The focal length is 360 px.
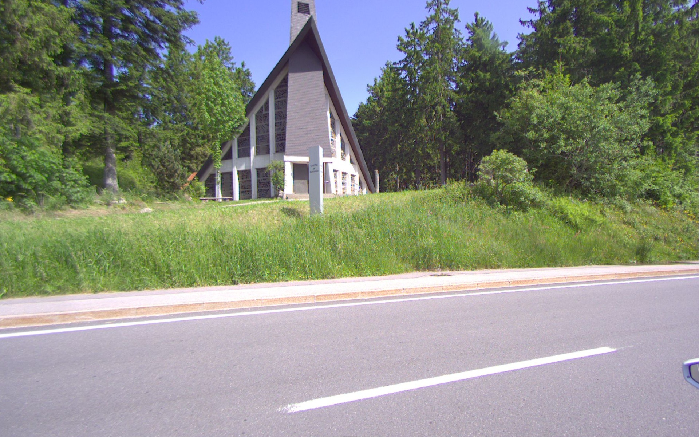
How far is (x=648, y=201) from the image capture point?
19.7 metres

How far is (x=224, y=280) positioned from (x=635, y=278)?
11.0 m

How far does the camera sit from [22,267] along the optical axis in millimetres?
7265

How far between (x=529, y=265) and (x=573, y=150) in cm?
778

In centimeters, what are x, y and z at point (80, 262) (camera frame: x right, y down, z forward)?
(-584, 85, 771)

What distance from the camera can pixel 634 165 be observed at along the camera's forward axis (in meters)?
20.4

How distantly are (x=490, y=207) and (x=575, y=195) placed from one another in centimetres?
725

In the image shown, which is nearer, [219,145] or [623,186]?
[623,186]

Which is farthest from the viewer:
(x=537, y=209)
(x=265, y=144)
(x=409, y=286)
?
(x=265, y=144)

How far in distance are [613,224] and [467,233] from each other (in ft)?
28.3

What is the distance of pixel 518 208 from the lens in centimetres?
1497

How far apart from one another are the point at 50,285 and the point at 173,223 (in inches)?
109

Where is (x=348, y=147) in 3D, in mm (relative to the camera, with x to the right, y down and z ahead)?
(-328, -7037, 35571)

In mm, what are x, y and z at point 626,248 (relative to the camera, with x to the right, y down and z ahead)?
(11283, 1070, 14735)

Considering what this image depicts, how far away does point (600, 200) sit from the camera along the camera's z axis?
60.1 feet

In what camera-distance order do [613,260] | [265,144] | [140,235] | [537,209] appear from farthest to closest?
[265,144] → [537,209] → [613,260] → [140,235]

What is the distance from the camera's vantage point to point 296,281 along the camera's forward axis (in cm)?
897

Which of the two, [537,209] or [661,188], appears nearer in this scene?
[537,209]

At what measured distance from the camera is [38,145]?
1347 cm

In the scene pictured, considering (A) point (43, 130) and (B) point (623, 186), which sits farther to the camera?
(B) point (623, 186)

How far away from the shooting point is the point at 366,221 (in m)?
11.9

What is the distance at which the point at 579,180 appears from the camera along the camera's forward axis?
18.8 m

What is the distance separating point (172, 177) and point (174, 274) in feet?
48.5
